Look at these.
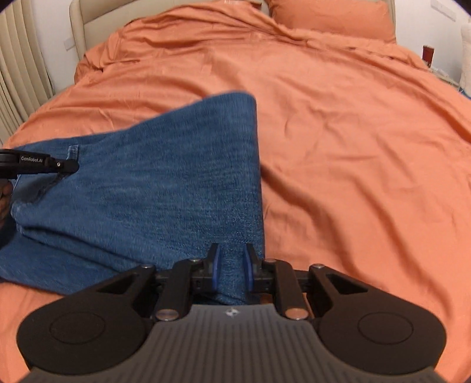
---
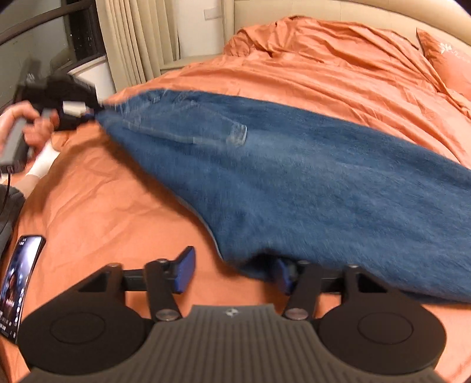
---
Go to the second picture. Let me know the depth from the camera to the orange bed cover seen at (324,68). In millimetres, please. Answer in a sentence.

The orange bed cover seen at (324,68) sits 545 mm from the camera.

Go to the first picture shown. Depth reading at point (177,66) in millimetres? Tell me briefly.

The camera's distance to point (177,66) comes out to 479 mm.

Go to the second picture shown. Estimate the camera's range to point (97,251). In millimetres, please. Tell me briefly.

The z-distance from the camera to point (97,251) is 174 mm.

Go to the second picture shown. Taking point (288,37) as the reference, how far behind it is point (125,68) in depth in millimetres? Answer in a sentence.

The depth of point (125,68) exceeds that of point (288,37) by 314 mm.

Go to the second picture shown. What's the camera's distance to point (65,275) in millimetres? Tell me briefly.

Measured from the camera, point (65,275) is 153 mm away.

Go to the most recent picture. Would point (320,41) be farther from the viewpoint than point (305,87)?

Yes

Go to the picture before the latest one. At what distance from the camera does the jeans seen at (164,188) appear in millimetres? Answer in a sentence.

From the lens, the jeans seen at (164,188) are about 188 mm away.

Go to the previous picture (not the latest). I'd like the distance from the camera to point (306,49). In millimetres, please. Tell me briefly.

The camera is separated from point (306,49) by 496 mm.

